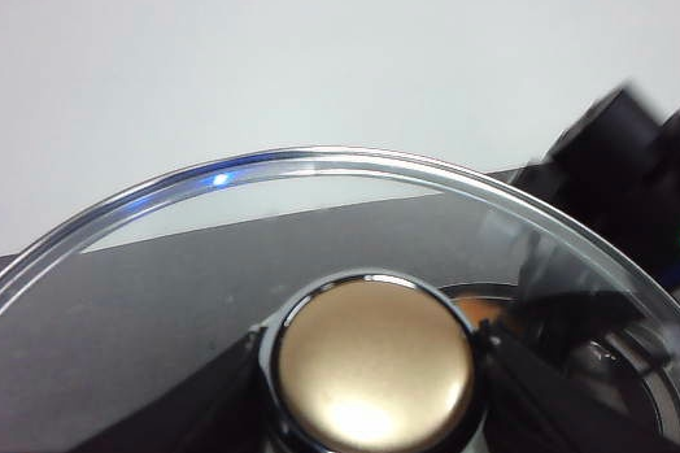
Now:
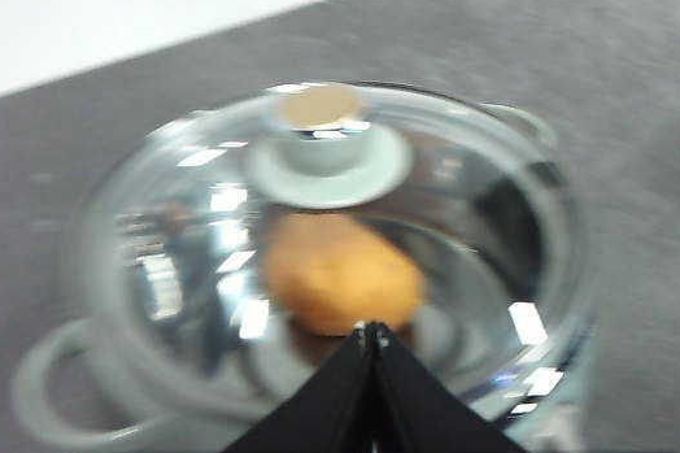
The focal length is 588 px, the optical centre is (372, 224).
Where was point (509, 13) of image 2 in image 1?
hidden
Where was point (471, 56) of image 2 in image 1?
hidden
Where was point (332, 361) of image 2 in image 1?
on the gripper
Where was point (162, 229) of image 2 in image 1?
hidden
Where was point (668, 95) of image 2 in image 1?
out of view
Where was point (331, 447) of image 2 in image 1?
on the gripper
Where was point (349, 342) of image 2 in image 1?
on the gripper
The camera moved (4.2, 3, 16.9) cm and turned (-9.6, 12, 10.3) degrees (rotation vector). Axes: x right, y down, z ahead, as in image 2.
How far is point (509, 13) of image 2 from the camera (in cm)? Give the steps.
In image 1: hidden, so can't triangulate
Depth ≈ 75.4 cm
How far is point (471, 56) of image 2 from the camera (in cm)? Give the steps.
In image 1: hidden, so can't triangulate
Depth ≈ 67.5 cm
